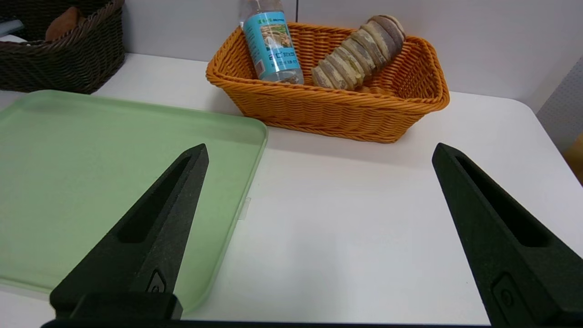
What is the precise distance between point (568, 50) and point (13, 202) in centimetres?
75.4

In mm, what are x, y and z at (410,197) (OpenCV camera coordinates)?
(138, 35, 351)

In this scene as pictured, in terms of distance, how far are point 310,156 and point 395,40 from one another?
206mm

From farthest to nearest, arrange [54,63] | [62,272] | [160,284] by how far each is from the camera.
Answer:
[54,63] → [62,272] → [160,284]

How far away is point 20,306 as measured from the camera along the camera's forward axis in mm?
247

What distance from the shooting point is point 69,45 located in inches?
15.20

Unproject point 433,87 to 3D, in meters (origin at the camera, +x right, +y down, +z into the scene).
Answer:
(0.169, -0.098, 0.359)

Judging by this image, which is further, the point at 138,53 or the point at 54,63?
the point at 138,53

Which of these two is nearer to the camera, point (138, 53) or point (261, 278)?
point (261, 278)

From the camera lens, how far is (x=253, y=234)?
30.5cm

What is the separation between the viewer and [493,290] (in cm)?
8.3

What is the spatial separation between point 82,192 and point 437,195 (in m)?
0.41

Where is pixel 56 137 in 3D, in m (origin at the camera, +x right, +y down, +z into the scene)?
(-0.319, -0.040, 0.393)

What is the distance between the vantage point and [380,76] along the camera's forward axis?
474mm

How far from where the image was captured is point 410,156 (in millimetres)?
402

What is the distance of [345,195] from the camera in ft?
1.14

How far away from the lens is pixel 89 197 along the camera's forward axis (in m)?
0.33

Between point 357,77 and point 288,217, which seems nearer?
point 288,217

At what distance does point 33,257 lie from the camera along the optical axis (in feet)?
0.90

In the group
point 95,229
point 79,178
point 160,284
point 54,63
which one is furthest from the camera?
point 54,63

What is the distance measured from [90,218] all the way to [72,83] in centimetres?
25.0

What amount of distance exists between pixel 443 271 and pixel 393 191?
10.5 cm

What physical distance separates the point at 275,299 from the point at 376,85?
0.37 meters
